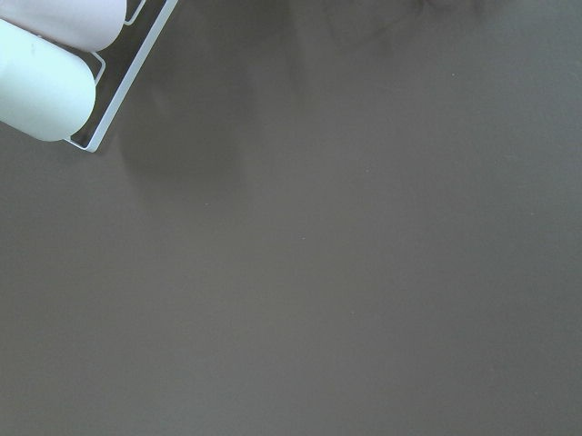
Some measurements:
Find the real distance, not the image one, between the spot at pixel x=231, y=367 and the spot at pixel x=182, y=94. I need it in metres. Return JSON. -> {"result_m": 0.267}
Can you tell how far the spot at pixel x=528, y=418 is from the camera in metres? Return JSON. -> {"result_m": 0.367}
Determine the distance from the spot at pixel x=516, y=190 to the spot at pixel x=528, y=418. I need it in metres. Return JSON. -> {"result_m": 0.200}
Find out if the spot at pixel x=182, y=94 is farther than 1 metre from the camera
Return JSON. -> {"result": false}
What's the z-distance of the spot at pixel x=432, y=70 from the camera in metres? Return JSON. -> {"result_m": 0.388}
